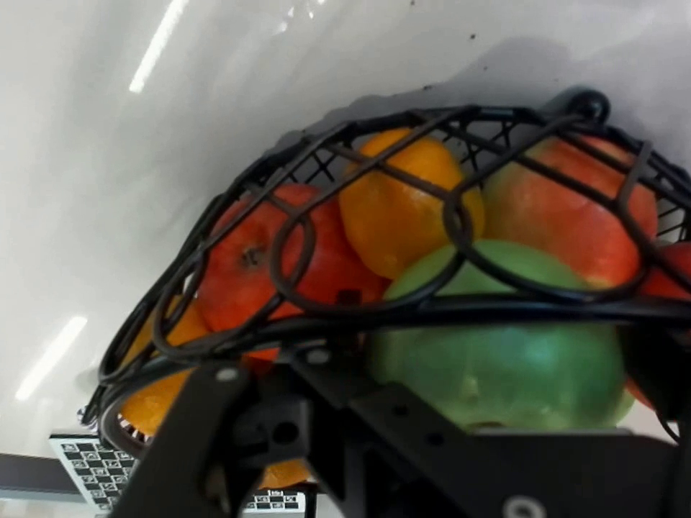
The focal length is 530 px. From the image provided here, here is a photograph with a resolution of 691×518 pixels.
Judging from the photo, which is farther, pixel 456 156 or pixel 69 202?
pixel 69 202

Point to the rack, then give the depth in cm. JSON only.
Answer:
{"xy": [458, 311], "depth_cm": 11.7}

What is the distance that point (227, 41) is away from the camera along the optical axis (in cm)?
18.9

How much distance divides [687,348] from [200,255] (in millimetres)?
147

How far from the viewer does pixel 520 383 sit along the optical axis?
120 mm

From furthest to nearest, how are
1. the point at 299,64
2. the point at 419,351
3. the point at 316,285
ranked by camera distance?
the point at 299,64
the point at 316,285
the point at 419,351

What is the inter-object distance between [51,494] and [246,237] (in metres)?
1.389

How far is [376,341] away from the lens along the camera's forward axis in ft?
0.453

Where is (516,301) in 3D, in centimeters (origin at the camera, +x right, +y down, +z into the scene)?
(3.8, 1.0, 11.5)

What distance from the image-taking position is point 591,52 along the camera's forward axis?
0.183m

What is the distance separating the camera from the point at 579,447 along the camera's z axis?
0.293ft

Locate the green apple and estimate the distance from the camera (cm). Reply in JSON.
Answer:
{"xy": [502, 375], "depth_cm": 12.0}

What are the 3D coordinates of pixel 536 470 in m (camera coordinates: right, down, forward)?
(0.031, 0.035, 0.084)

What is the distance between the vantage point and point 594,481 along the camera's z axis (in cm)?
8.2

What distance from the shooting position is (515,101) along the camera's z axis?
0.205 meters

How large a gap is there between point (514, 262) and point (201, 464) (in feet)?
0.277

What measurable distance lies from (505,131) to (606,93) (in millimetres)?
42

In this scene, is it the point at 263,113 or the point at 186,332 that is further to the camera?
the point at 263,113

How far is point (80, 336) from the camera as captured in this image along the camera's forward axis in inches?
16.61
